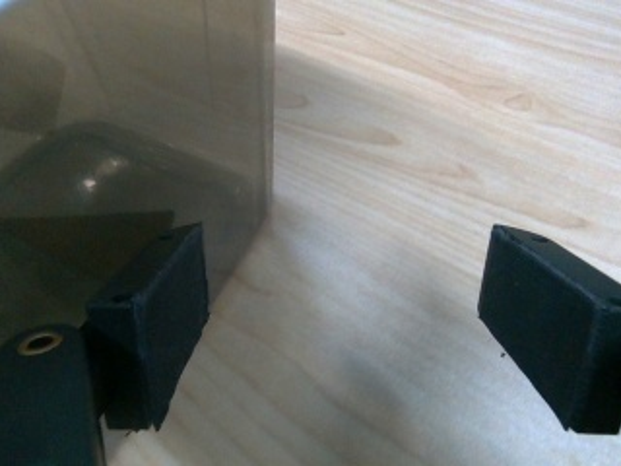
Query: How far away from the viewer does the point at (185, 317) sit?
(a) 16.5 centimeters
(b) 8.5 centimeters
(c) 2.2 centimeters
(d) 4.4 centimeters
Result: (b) 8.5 centimeters
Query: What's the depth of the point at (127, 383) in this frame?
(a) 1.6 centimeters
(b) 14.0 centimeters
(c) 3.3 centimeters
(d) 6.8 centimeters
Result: (d) 6.8 centimeters
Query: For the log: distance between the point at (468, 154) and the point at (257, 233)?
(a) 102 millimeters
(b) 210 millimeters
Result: (a) 102 millimeters
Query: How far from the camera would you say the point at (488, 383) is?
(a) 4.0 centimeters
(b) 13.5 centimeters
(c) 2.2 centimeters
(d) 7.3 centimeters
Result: (b) 13.5 centimeters
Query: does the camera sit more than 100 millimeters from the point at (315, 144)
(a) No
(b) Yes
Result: (b) Yes
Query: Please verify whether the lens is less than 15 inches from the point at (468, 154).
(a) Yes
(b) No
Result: (a) Yes
